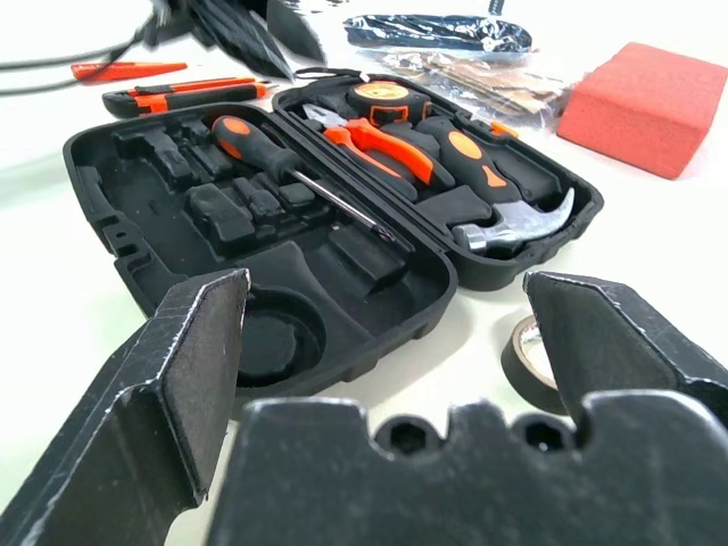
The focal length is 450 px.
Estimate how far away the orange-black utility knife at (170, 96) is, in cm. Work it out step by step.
Actual size ≈ 13.9 cm
Endpoints: (106, 106), (263, 83)
Apparent size = √((263 - 106)² + (106 - 83)²) = 159 px
Distance = focal length × actual size / apparent size = 450 × 13.9 / 159 = 39.3 cm
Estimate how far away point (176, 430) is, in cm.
6.0
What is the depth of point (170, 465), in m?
0.06
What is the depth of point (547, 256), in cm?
26.2
